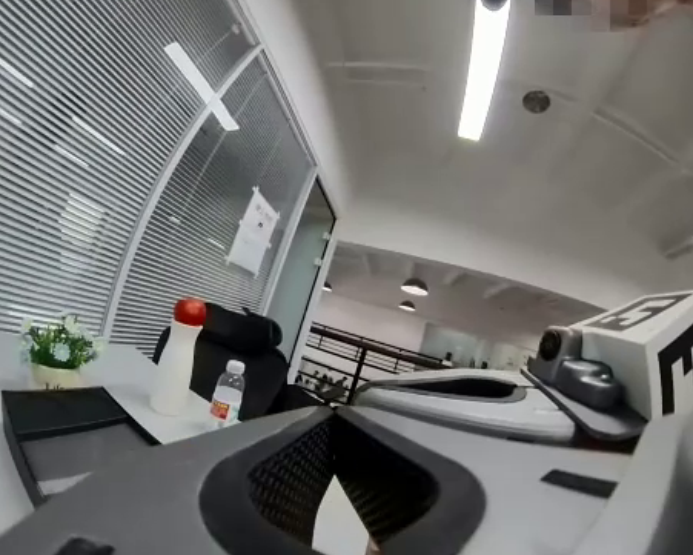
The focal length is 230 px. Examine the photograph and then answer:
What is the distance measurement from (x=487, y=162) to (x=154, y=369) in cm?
363.7

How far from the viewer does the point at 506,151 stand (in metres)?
2.28

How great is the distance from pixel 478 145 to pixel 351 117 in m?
1.52

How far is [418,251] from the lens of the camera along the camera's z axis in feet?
8.73

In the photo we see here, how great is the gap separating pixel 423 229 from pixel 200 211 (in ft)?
7.79

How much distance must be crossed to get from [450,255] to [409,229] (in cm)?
57.6

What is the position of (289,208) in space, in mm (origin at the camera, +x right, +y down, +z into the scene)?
(-458, -567, 1815)

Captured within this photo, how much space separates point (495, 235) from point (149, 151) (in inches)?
123.00

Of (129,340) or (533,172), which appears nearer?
(129,340)

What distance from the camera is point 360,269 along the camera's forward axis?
4871 mm

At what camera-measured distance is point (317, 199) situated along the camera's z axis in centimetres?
235.3

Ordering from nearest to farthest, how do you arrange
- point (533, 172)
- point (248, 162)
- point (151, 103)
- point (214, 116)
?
1. point (151, 103)
2. point (214, 116)
3. point (248, 162)
4. point (533, 172)

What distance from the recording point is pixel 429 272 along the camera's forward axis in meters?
4.40

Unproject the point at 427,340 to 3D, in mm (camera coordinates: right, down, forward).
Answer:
(1753, 1339, 4728)

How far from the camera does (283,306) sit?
2187 mm

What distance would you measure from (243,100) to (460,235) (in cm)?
250.1

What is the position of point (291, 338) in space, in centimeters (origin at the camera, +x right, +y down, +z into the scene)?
(-61.6, 68.7, 248.0)

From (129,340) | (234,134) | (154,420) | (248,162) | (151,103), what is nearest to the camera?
(154,420)

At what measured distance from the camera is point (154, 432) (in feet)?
1.13

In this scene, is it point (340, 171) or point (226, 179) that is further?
point (340, 171)

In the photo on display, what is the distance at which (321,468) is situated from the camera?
8.3 centimetres

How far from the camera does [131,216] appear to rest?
677 mm

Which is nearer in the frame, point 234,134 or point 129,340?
point 129,340
